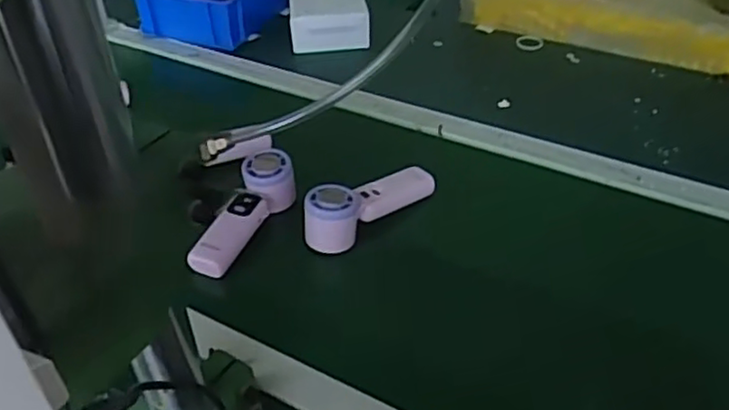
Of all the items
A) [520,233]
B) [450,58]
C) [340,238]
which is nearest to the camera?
[340,238]

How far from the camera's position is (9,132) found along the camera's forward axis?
0.28 meters

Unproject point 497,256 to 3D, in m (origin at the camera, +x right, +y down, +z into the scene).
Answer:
(0.170, 0.066, 0.854)

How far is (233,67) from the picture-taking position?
1.06 m

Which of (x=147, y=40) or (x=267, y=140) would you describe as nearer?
(x=267, y=140)

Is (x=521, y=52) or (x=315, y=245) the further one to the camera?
(x=521, y=52)

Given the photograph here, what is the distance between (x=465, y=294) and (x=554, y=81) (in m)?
0.34

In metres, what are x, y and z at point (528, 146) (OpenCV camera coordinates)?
(0.208, -0.074, 0.847)

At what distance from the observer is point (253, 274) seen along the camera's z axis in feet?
2.32

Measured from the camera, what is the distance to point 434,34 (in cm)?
110.0

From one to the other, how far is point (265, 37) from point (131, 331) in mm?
840

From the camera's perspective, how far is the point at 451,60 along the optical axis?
1.04 metres

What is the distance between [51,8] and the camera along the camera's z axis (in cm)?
28.8

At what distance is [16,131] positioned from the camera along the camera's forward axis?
281 mm

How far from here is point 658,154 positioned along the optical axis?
828 millimetres

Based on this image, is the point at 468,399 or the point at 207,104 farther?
the point at 207,104

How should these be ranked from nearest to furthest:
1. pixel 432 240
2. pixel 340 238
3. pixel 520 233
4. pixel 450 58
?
1. pixel 340 238
2. pixel 520 233
3. pixel 432 240
4. pixel 450 58

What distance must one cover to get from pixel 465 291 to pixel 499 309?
0.181 ft

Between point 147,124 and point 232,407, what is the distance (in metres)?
0.75

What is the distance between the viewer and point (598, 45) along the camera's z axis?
1.06 m

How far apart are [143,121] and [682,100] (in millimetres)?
852

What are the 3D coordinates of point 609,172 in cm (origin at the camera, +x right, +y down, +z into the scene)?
(29.6, -3.9, 80.4)

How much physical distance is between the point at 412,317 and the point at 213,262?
0.35 m
